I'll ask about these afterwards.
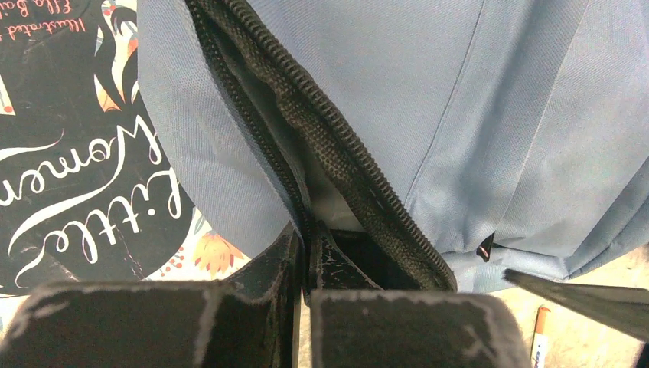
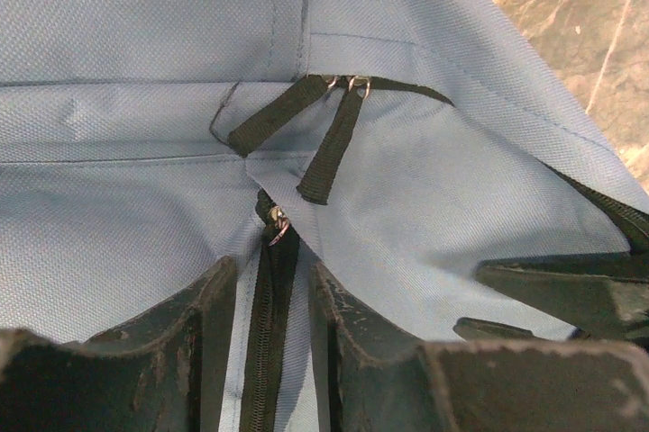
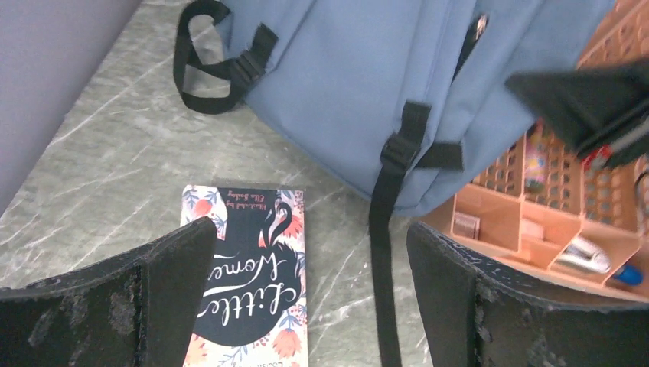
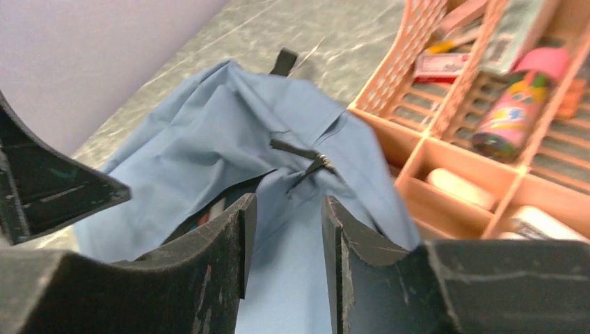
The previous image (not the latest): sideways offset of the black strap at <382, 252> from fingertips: Right 3.1 inches.
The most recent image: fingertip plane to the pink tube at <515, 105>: 6.3 inches.
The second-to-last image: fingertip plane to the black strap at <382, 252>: 4.6 inches.
